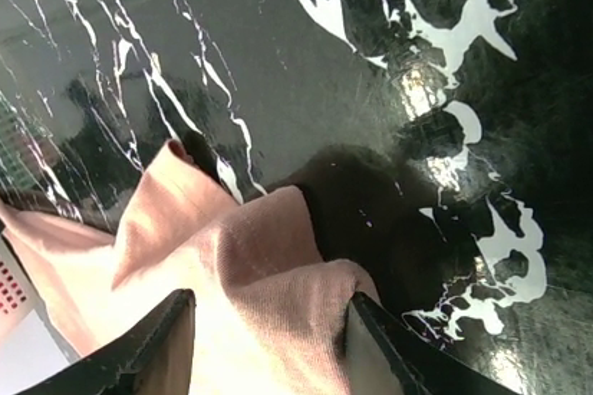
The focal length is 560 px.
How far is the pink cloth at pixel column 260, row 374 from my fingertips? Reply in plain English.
Estimated at 41 mm.
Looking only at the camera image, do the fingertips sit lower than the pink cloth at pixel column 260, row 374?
No.
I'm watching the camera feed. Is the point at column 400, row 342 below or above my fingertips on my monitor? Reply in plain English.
In the photo, the point at column 400, row 342 is below the fingertips.
